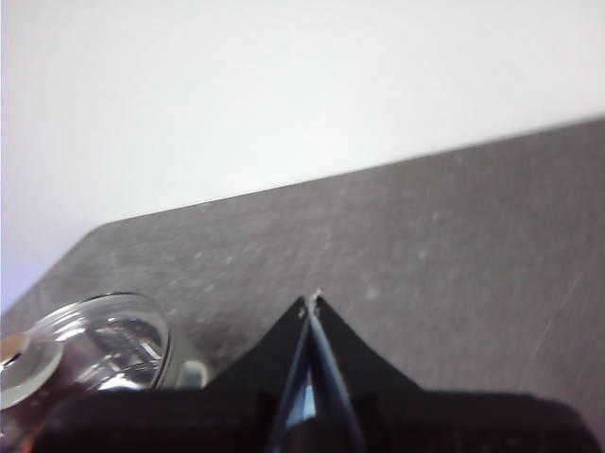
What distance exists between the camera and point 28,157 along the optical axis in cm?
101.2

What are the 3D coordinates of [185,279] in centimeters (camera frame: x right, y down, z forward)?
(-21.0, 9.2, 72.1)

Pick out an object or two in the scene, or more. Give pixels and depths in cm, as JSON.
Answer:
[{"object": "lid", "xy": [104, 341], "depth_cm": 47.1}]

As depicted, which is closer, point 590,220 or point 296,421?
point 296,421

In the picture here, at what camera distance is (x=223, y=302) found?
63.1 centimetres

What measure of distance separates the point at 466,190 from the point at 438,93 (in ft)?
0.60

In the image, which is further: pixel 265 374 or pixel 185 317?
pixel 185 317

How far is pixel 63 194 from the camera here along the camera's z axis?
1.06m

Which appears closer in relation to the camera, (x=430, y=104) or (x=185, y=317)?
(x=185, y=317)

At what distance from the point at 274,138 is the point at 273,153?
34 mm

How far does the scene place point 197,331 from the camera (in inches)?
23.55

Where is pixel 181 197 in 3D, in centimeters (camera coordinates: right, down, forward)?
(-29.4, -6.4, 98.0)

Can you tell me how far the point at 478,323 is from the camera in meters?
0.44

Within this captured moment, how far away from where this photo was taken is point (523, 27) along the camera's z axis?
2.039 feet

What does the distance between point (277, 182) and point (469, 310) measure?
52.9 centimetres

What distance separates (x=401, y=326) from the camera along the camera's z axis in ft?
1.57

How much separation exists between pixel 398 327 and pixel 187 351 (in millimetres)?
227

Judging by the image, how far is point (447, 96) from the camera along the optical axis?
2.323 ft
